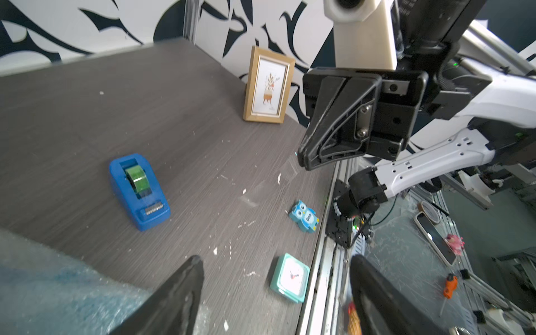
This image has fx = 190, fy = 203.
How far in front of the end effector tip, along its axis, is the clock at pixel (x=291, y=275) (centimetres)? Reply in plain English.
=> Moving straight along its axis, the tool tip reaches the level of the clock at pixel (x=291, y=275) after 16.5 centimetres.
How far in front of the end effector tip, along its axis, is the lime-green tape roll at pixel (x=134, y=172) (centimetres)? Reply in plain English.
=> Moving straight along its axis, the tool tip reaches the level of the lime-green tape roll at pixel (x=134, y=172) after 20.1 centimetres.
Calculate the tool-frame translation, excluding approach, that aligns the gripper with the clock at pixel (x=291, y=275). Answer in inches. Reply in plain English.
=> The alignment correction needed for the clock at pixel (x=291, y=275) in the gripper frame is 1.4 inches right and 10.1 inches down.
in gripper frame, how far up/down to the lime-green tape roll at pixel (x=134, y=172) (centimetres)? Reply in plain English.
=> The up/down move of the end effector in its own frame that lines it up with the lime-green tape roll at pixel (x=134, y=172) is 6.5 centimetres down.
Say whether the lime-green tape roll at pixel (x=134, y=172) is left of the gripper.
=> Yes.
